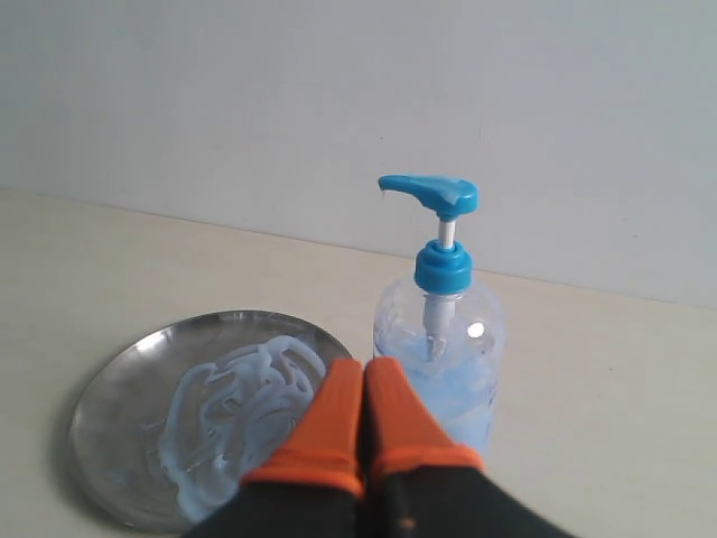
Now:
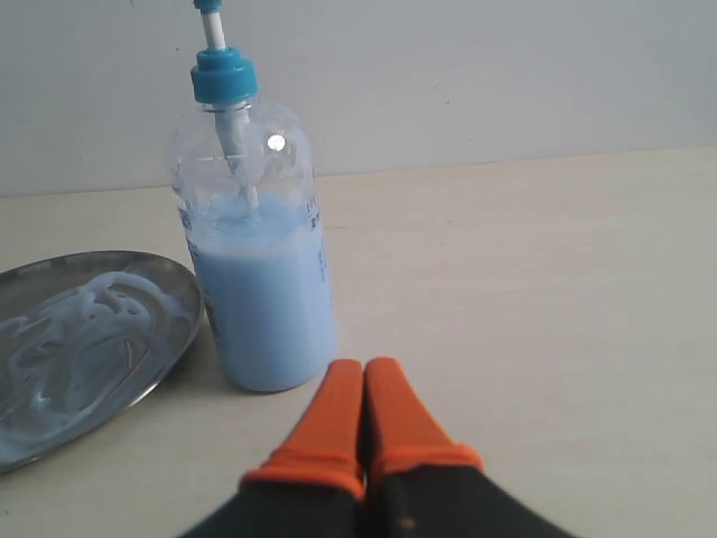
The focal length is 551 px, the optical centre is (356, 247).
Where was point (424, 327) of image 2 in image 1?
[568, 498]
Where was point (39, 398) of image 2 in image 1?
[220, 459]
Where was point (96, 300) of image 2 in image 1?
[272, 365]
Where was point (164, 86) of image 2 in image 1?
[361, 165]
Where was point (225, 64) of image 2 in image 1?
[449, 264]
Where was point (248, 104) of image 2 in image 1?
[458, 296]
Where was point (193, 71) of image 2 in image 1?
[418, 259]
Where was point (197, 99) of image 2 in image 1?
[416, 282]
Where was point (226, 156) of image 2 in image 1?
[428, 336]
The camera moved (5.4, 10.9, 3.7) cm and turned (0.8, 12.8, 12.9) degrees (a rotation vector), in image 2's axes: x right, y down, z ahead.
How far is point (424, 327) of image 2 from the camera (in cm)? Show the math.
Match in image 1: (568, 498)
Lens distortion: small
Without the rotation = (568, 498) rotated by (-0.8, -12.8, -12.9) degrees = (485, 453)
Parallax in y = 453 - 327 = 126 px
Pixels from centre = 453 - 247 = 206 px
Depth = (focal length * move down - pixels from centre * move ahead) / parallax = (551 * 10.9 - 206 * 3.7) / 126 = (6005.9 - 762.2) / 126 = 5243.7 / 126 = 41.6 cm
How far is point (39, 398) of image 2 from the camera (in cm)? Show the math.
Match in image 1: (220, 459)
Lens distortion: small
Without the rotation = (220, 459) rotated by (-0.8, -12.8, -12.9) degrees = (137, 526)
Parallax in y = 526 - 398 = 128 px
Pixels from centre = 526 - 247 = 279 px
Depth = (focal length * move down - pixels from centre * move ahead) / parallax = (551 * 10.9 - 279 * 3.7) / 128 = (6005.9 - 1032.3) / 128 = 4973.6 / 128 = 38.9 cm
